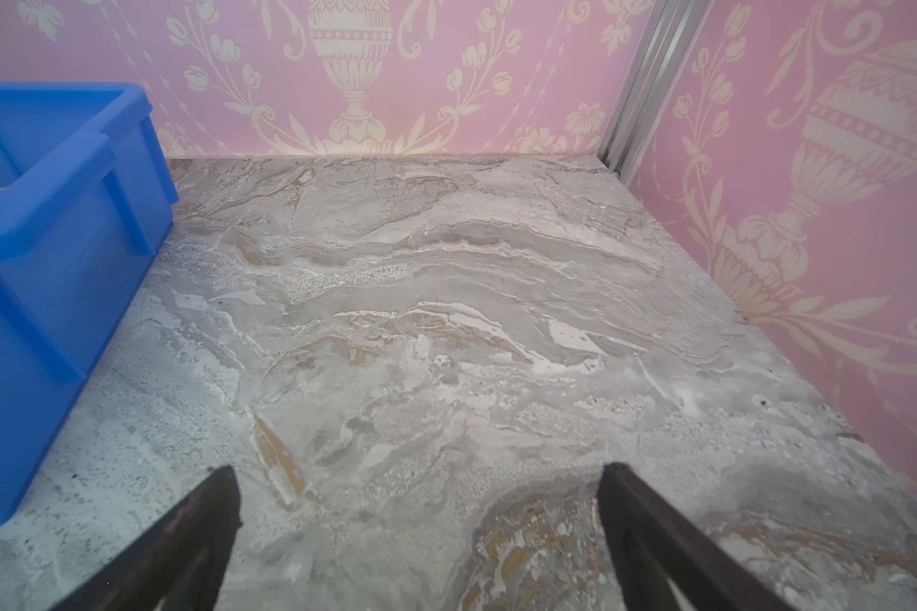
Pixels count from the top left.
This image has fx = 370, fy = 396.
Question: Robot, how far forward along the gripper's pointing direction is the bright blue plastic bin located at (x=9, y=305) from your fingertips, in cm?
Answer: 6.6 centimeters forward.

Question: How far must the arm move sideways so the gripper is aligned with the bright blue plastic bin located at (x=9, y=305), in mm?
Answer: Roughly 169 millimeters to the left for the bright blue plastic bin located at (x=9, y=305).

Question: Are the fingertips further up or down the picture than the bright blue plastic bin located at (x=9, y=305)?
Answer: In the picture, the fingertips appear further down.

